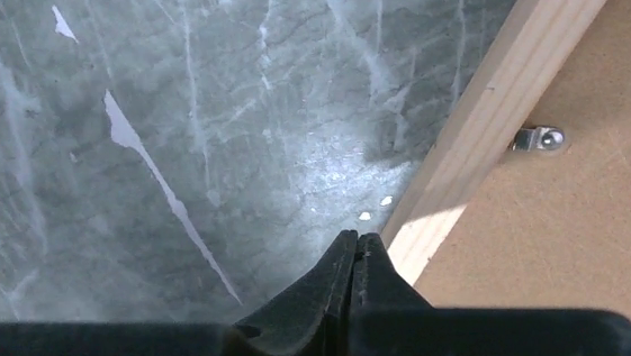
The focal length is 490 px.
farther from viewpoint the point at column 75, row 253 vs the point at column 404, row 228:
the point at column 75, row 253
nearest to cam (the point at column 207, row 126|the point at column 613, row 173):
the point at column 613, row 173
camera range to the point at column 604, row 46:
12.3 cm
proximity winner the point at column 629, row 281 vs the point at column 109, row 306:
the point at column 629, row 281
